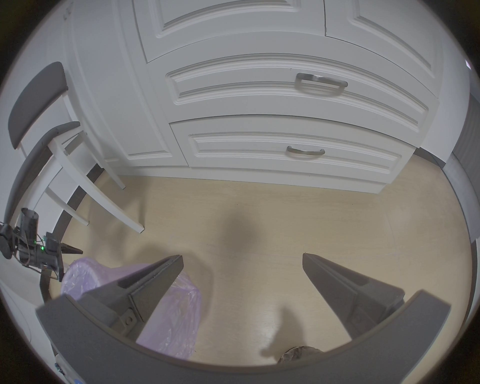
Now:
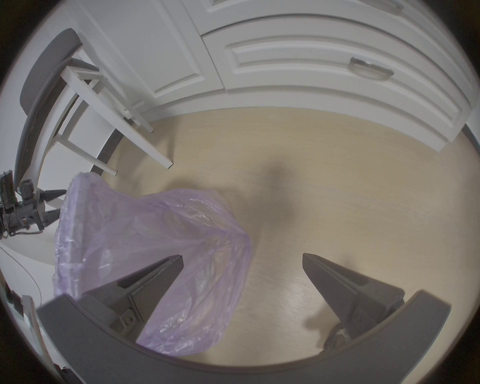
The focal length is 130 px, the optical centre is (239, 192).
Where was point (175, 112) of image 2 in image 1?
[146, 173]
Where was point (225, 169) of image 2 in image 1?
[188, 240]
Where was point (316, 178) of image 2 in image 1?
[257, 246]
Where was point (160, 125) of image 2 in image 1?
[131, 182]
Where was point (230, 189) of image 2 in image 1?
[193, 257]
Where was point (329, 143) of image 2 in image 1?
[269, 214]
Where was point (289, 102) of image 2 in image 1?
[240, 178]
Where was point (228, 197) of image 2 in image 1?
[192, 264]
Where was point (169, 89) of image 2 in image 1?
[141, 156]
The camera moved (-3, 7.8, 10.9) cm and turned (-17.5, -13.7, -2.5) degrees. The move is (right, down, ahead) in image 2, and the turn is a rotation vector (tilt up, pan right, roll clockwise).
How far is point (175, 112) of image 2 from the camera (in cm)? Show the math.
Same point in image 1: (146, 173)
Lens distortion: too large to triangulate
Estimated depth ≈ 52.3 cm
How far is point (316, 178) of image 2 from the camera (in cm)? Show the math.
Same point in image 1: (257, 246)
Lens distortion: too large to triangulate
Estimated depth ≈ 25.1 cm
